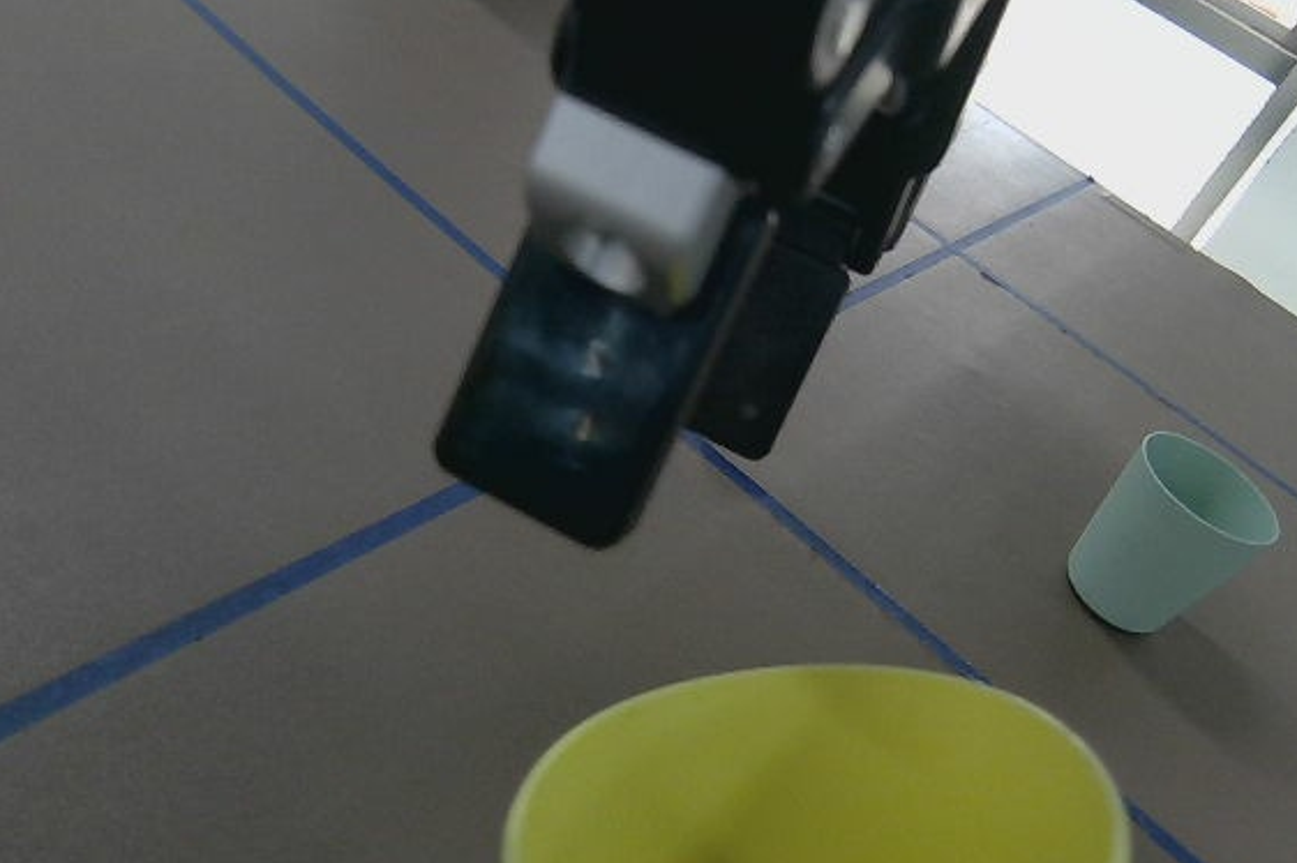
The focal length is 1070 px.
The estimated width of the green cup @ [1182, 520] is 6.6cm.
